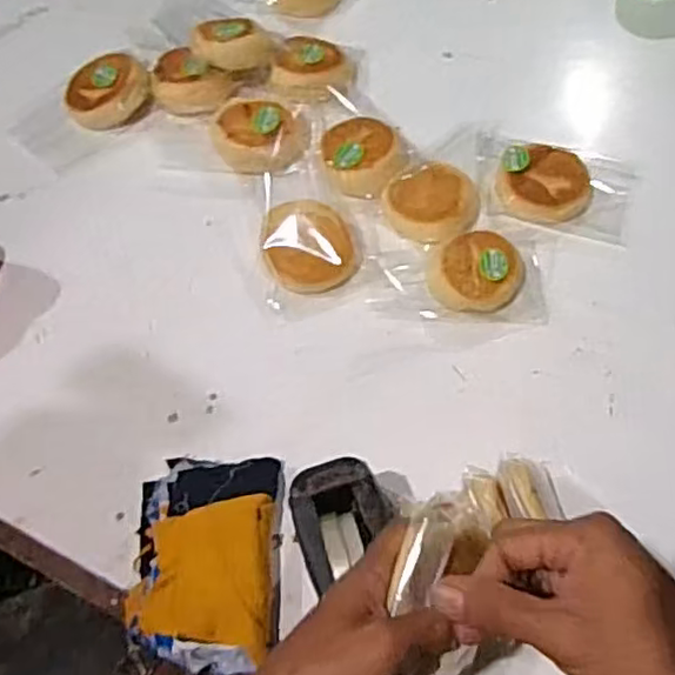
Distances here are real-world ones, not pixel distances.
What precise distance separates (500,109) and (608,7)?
26.0cm

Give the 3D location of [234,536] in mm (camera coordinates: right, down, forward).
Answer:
(-85, 170, 639)

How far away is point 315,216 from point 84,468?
0.338m

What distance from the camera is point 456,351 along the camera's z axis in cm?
73.7

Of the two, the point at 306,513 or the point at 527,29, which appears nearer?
the point at 306,513

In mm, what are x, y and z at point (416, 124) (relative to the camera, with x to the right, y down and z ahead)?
(98, -253, 897)

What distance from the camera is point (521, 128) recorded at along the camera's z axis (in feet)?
2.849

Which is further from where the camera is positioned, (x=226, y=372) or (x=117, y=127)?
(x=117, y=127)

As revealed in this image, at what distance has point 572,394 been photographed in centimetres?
70.8

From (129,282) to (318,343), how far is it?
0.710ft

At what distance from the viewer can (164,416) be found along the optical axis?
741 millimetres

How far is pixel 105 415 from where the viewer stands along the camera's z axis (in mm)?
752

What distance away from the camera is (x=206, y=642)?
1.987 feet

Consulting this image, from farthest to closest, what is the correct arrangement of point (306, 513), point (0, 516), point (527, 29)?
point (527, 29) > point (0, 516) > point (306, 513)

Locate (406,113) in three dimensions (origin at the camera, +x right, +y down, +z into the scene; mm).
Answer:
(86, -268, 909)

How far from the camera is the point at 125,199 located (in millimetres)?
886

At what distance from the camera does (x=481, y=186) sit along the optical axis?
0.820 m

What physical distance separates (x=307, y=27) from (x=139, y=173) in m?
0.294

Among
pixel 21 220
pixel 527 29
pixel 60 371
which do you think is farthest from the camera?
pixel 527 29

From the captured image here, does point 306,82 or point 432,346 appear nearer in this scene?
point 432,346

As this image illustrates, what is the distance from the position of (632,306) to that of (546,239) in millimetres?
115

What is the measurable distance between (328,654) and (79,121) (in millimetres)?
764

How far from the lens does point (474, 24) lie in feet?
3.230
